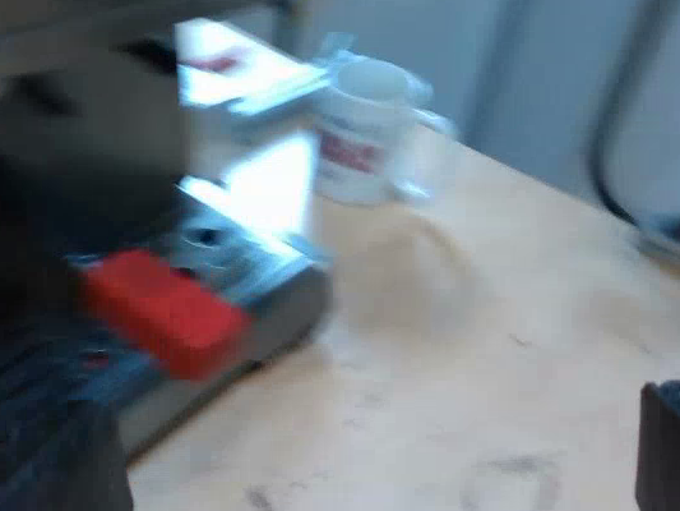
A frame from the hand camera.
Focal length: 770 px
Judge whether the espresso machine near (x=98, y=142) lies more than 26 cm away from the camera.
yes

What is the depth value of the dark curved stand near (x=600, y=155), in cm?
128 cm

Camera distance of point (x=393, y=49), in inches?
60 in

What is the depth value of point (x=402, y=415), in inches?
18 in

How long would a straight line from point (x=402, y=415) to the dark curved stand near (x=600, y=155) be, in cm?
95 cm

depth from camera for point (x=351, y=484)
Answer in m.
0.41 m

